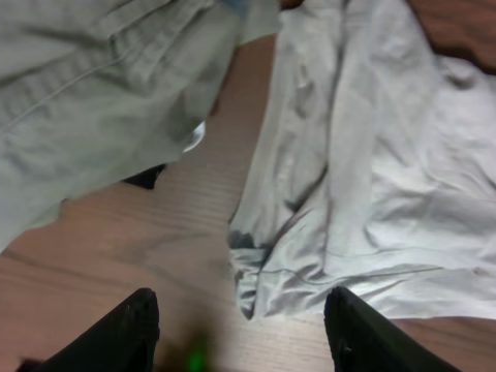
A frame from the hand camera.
**Question:** So if the arm pushes the gripper 0.08 m forward, do the fingertips end up past the cream garment at 405,176 or not? Return a boolean.
**Answer:** false

**Question:** For reaching the khaki garment at 44,94, does the cream garment at 405,176 go up or down in the picture?
**Answer:** up

**Question:** Is the khaki garment at 44,94 farther left than the robot hand? Return a boolean.
**Answer:** true

**Question:** Does the cream garment at 405,176 have to move farther from or closer to the camera to get to the khaki garment at 44,94?
**Answer:** closer

